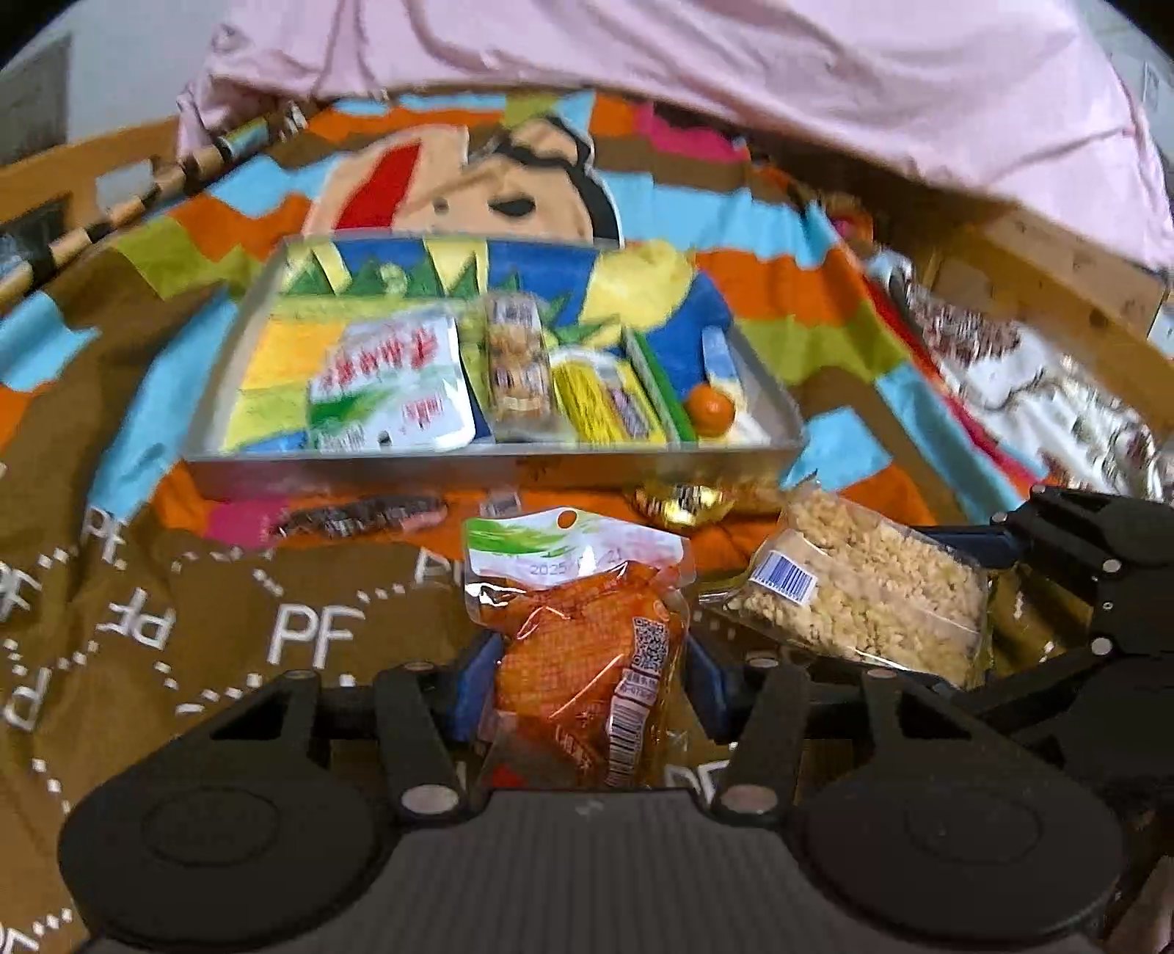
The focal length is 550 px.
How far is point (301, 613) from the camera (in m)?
0.174
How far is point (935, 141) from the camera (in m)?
0.476
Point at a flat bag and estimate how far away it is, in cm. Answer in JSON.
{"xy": [388, 390], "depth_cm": 27.1}
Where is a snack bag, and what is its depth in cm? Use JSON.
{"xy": [588, 646], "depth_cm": 13.7}
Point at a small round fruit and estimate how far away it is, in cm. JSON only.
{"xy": [709, 408], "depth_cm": 32.7}
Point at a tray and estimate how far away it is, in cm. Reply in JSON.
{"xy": [484, 469], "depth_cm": 26.1}
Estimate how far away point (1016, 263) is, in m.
0.467
